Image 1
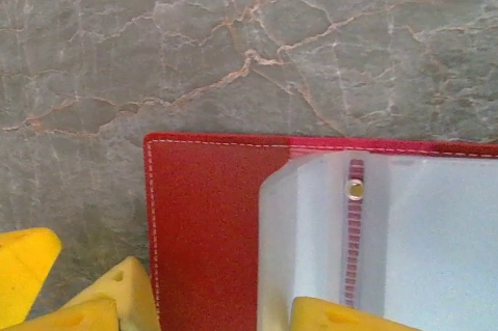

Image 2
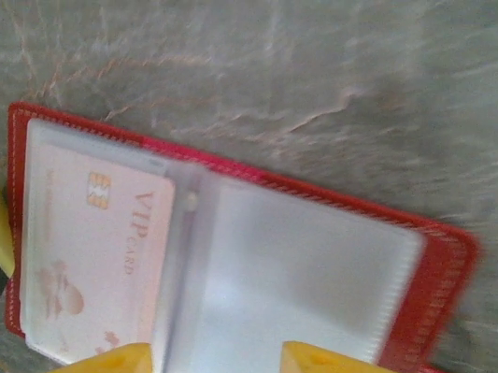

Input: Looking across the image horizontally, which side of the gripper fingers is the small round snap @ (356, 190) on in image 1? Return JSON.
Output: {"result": "right"}
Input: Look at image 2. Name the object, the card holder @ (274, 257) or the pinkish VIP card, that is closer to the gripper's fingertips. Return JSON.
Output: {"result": "card holder"}
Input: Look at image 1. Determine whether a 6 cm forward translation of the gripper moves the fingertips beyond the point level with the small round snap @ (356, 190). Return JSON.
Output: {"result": true}
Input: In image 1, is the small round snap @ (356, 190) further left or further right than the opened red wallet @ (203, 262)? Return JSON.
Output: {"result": "right"}
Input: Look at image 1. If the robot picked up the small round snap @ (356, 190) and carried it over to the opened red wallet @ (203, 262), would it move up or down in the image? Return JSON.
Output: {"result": "down"}
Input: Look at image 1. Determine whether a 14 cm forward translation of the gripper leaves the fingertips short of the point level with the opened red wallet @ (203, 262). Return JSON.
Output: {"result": false}
